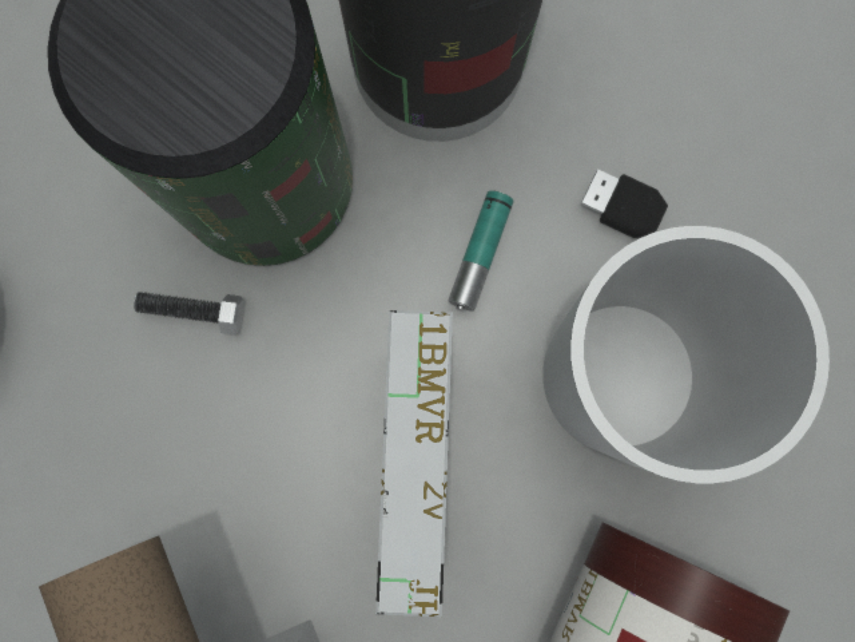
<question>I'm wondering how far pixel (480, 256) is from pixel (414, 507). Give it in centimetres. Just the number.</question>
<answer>12.3</answer>
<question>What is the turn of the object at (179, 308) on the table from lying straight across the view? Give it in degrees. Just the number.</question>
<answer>8</answer>
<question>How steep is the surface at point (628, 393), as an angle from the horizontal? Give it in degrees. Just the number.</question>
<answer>0</answer>
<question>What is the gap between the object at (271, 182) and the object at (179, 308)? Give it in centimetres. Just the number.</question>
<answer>1.2</answer>
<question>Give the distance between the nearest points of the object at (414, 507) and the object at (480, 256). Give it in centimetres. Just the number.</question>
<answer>1.5</answer>
